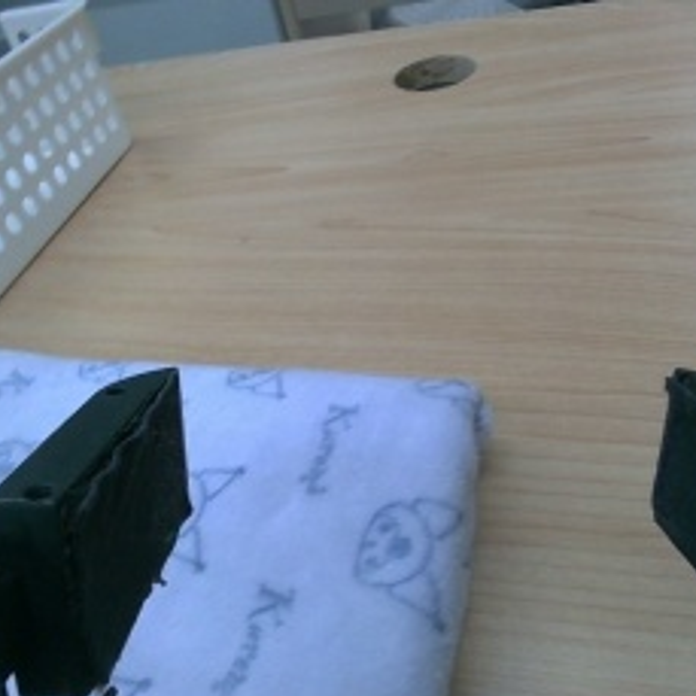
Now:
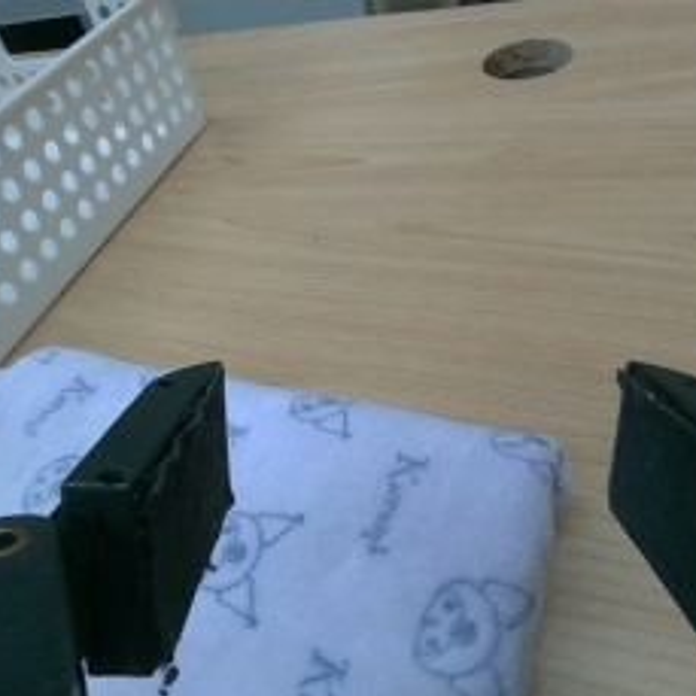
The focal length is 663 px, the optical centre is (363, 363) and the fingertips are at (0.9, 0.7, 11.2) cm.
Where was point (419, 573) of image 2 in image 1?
[356, 504]
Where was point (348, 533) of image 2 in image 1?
[287, 478]
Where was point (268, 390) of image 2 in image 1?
[206, 367]
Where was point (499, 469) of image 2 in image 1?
[424, 407]
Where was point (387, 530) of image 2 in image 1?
[324, 471]
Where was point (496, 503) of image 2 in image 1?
[423, 435]
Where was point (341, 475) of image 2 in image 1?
[278, 429]
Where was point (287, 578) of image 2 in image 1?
[231, 525]
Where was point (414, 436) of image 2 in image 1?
[345, 389]
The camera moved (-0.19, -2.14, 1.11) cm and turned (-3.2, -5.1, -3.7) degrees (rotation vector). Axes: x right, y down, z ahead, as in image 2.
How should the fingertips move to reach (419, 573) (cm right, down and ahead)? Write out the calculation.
Same point in image 1: (356, 504)
Lens distortion: small
Corrected for the turn = (356, 504) rotated by (3.2, 5.1, 3.7) degrees = (407, 467)
Parallax in y = 467 - 573 = -106 px
Pixels from centre = 467 - 363 = 104 px
Depth = (focal length * move down - pixels from centre * move ahead) / parallax = (663 * (-2.14) - 104 * 1.11) / (-106) = (-1418.82 - 115.44) / (-106) = -1534.26 / (-106) = 14.5 cm
Right of the camera = (x - centre x) * depth / focal length = (419 - 363) * 14.5 / 663 = 1.2 cm
Down from the camera = (y - centre y) * depth / focal length = (573 - 363) * 14.5 / 663 = 4.6 cm
From the fingertips = (right, down, depth) - fingertips = (1.2, 4.6, 14.5) - (0.9, 0.7, 11.2) = (0.3, 3.9, 3.3) cm
Between the fingers? no
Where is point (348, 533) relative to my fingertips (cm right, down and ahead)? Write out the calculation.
Same point in image 1: (287, 478)
Lens distortion: small
Corrected for the turn = (287, 478) rotated by (3.2, 5.1, 3.7) degrees = (341, 436)
Parallax in y = 436 - 533 = -97 px
Pixels from centre = 436 - 363 = 73 px
Depth = (focal length * move down - pixels from centre * move ahead) / parallax = (663 * (-2.14) - 73 * 1.11) / (-97) = (-1418.82 - 81.03) / (-97) = -1499.85 / (-97) = 15.5 cm
Right of the camera = (x - centre x) * depth / focal length = (348 - 363) * 15.5 / 663 = -0.4 cm
Down from the camera = (y - centre y) * depth / focal length = (533 - 363) * 15.5 / 663 = 4.0 cm
From the fingertips = (right, down, depth) - fingertips = (-0.4, 4.0, 15.5) - (0.9, 0.7, 11.2) = (-1.3, 3.3, 4.3) cm
Between the fingers? no
